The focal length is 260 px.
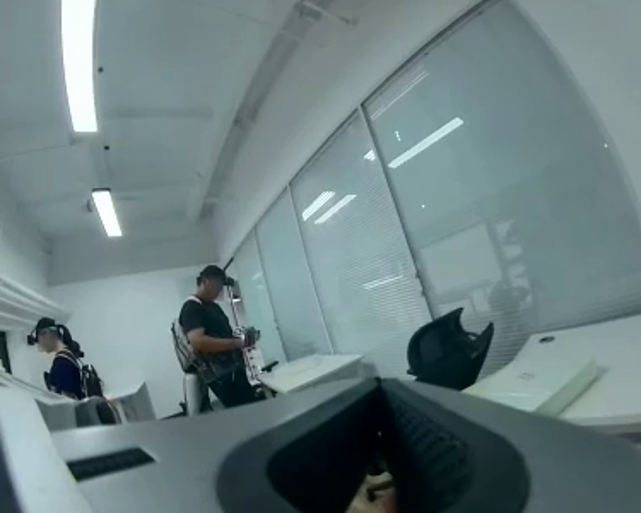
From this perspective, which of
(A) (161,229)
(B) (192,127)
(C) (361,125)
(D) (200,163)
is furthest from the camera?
(A) (161,229)

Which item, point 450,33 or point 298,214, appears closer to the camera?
point 450,33

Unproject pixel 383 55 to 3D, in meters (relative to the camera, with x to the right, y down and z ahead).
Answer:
(0.348, -1.320, 1.391)

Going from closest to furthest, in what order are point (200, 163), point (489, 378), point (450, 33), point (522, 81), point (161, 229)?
point (489, 378), point (522, 81), point (450, 33), point (200, 163), point (161, 229)

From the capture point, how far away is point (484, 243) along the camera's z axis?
3.365 ft

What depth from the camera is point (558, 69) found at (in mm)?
625

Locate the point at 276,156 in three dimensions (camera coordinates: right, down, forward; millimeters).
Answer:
(-488, -1033, 2637)

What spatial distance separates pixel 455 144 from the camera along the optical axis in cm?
109.0

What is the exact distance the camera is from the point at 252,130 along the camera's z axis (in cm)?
314.8

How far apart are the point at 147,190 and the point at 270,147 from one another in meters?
2.318

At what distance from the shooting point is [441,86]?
1.103m

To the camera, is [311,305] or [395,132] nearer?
[395,132]

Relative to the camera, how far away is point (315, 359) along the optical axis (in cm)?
204.8

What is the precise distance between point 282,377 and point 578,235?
1.918m

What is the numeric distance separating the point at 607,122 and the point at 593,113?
0.065 meters

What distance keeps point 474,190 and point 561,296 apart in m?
0.623

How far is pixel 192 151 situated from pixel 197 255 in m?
1.974

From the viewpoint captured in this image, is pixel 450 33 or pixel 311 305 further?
pixel 311 305

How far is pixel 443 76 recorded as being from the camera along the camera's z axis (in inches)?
42.68

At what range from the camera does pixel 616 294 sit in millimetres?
562

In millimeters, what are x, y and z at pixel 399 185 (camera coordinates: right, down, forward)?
(447, -418, 1413)

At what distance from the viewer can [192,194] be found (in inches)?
165.20

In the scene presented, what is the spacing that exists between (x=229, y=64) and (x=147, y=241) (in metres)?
3.320
